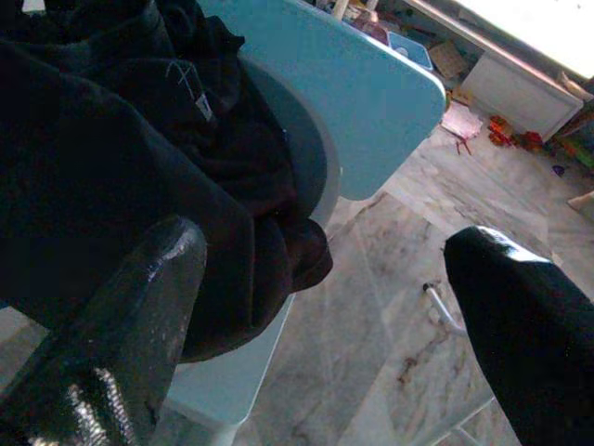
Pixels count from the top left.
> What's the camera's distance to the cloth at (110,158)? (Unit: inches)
approx. 6in
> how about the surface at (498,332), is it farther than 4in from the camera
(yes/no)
no
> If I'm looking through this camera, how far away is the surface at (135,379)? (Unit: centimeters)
approx. 6cm
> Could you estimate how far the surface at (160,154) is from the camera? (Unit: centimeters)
approx. 17cm
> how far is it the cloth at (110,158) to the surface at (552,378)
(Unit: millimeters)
approx. 168mm
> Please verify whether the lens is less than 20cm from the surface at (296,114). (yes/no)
no
